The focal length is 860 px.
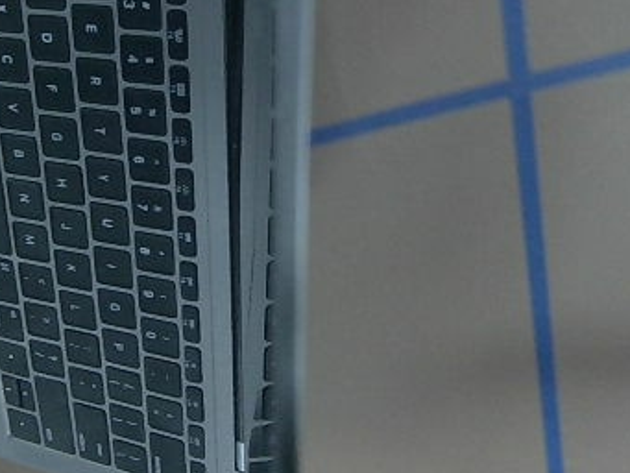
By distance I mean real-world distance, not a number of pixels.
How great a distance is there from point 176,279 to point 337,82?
0.129 meters

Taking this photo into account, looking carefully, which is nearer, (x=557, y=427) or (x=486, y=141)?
(x=486, y=141)

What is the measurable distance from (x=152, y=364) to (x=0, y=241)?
0.086 meters

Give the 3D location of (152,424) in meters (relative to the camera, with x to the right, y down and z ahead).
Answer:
(-0.074, 0.085, 0.392)

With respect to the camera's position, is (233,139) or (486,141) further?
(486,141)

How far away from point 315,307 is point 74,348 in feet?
0.482

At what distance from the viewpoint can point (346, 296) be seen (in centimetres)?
48.1

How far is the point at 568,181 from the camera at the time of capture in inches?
17.97

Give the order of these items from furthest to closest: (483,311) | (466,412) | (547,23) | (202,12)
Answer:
(466,412)
(483,311)
(547,23)
(202,12)

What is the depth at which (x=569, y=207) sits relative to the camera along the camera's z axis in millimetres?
465

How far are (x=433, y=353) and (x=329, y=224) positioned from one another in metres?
0.109

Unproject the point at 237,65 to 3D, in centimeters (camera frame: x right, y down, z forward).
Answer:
(-2.7, -6.0, 29.8)

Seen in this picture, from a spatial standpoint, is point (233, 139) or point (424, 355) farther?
point (424, 355)

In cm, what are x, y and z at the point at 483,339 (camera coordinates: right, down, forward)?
(9.3, 5.7, 50.5)

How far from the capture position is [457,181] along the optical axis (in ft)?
1.471

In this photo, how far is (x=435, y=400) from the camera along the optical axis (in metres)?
0.529

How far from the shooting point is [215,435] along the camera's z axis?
38.4 cm

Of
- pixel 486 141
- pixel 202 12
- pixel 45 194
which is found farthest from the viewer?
pixel 486 141

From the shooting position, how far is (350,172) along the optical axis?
43.8 cm

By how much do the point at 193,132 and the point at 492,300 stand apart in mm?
240

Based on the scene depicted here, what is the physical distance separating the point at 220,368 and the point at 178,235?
0.208 ft

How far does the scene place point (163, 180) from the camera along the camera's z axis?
12.79 inches

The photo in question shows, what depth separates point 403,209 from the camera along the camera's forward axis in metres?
0.454
